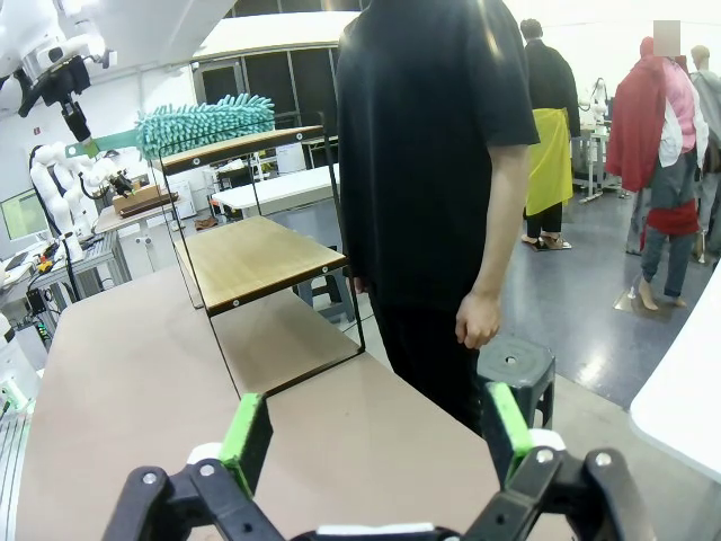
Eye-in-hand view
[INFO] d_depth(the spot at x=639, y=215, the spot at x=384, y=303): 140 cm.
[INFO] the spot at x=211, y=124 depth value: 72 cm.
[INFO] the person near x=433, y=169 camera range: 63 cm.
